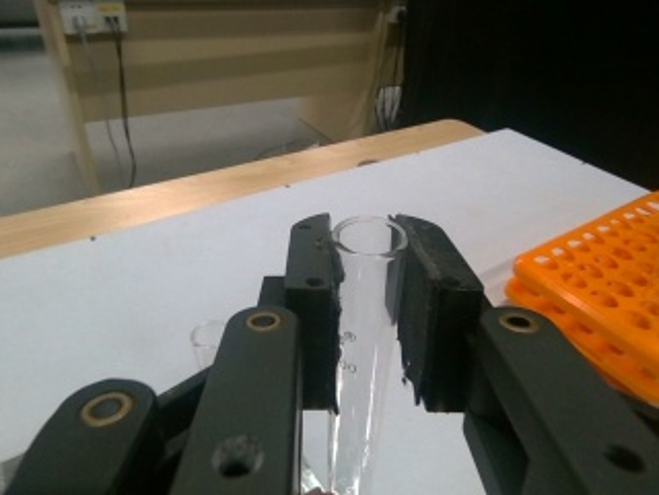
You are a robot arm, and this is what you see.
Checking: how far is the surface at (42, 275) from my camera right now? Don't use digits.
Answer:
thirty-four centimetres
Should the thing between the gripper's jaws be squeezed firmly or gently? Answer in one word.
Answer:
Gently
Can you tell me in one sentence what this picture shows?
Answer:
A black robotic gripper holds a clear glass tube upright over a white-topped table, with an orange rack full of holes off to the right.
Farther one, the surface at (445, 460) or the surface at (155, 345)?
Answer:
the surface at (155, 345)
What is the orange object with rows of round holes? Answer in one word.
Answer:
Rack
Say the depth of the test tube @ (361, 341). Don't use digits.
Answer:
ten centimetres
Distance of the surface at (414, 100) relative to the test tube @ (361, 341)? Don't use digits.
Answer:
one hundred fifty-three centimetres
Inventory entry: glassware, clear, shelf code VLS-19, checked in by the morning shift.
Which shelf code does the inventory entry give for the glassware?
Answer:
The shelf code is VLS-19.
